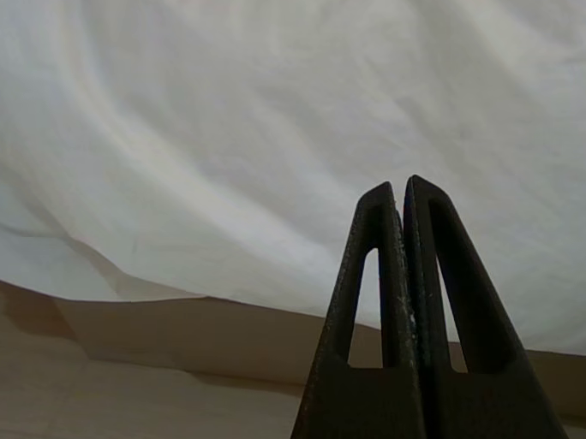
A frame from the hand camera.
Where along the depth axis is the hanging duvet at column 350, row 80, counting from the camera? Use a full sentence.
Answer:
The depth at the hanging duvet at column 350, row 80 is 37.6cm.
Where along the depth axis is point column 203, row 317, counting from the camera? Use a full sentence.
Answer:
The depth at point column 203, row 317 is 69.5cm.
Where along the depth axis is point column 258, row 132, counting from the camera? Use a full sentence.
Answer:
The depth at point column 258, row 132 is 38.0cm.
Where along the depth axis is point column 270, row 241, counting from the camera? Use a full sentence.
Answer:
The depth at point column 270, row 241 is 38.2cm.
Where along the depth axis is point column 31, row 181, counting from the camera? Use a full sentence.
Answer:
The depth at point column 31, row 181 is 40.5cm.
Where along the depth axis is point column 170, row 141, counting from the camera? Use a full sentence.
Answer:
The depth at point column 170, row 141 is 38.8cm.
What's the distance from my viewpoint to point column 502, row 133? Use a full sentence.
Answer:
Point column 502, row 133 has a depth from the camera of 35.2cm.
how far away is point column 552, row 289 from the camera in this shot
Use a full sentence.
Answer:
The camera's distance to point column 552, row 289 comes out to 36.2cm.
